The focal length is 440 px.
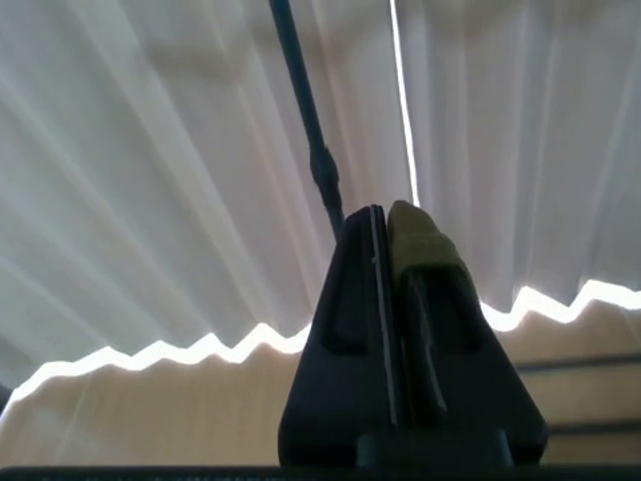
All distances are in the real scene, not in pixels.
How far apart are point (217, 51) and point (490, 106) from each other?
0.476m

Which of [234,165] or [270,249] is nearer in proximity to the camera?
[234,165]

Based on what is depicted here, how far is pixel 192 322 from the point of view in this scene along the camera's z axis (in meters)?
1.294

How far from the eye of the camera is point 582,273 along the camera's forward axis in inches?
42.19

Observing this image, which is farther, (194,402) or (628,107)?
(194,402)

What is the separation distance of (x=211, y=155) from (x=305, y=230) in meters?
0.274

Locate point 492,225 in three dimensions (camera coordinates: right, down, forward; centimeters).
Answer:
(39.7, -3.6, 97.1)

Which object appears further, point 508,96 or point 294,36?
point 508,96

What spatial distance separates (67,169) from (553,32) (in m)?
0.917

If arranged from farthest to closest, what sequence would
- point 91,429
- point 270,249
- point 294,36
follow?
point 91,429 → point 270,249 → point 294,36

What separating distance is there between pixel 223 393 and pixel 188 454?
6.93 inches

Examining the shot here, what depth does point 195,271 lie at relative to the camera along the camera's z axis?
1.125 metres

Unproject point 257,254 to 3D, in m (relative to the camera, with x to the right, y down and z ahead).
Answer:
(-0.154, 0.034, 1.072)

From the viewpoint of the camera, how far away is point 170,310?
4.098ft

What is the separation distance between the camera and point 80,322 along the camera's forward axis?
1.285 m

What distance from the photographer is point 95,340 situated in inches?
53.49

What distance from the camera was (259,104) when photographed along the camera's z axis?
76.0 cm

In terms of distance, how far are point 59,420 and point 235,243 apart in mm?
830

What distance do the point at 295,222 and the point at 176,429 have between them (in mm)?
695

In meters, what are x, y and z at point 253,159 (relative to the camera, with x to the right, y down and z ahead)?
(-0.132, -0.160, 0.862)

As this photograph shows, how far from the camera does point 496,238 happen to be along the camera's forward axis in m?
1.002

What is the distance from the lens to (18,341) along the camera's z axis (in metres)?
1.352

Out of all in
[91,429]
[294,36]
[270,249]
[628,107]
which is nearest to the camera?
[294,36]
